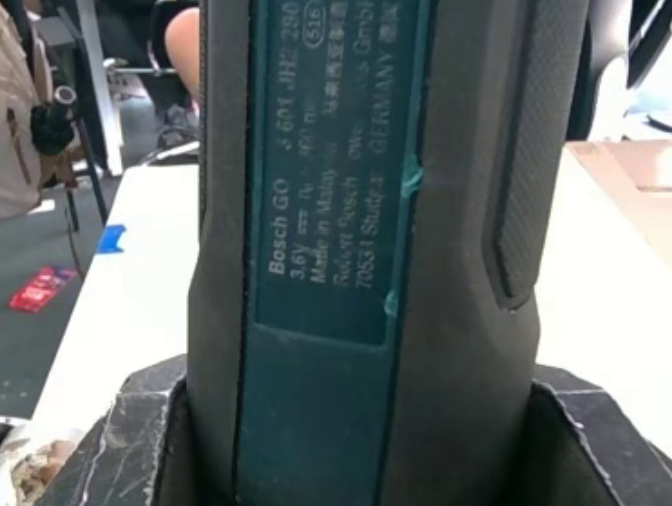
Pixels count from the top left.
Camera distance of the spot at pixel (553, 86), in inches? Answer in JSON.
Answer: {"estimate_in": 2.5}
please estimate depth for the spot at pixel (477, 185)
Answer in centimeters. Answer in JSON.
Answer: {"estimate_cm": 6.2}
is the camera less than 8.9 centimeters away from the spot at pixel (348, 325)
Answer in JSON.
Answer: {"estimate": true}
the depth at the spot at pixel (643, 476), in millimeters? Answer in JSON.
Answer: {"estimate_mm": 65}
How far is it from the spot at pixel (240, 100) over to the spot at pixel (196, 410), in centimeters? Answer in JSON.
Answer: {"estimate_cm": 3.2}
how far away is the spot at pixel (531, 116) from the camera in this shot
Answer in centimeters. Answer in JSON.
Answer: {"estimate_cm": 6.3}
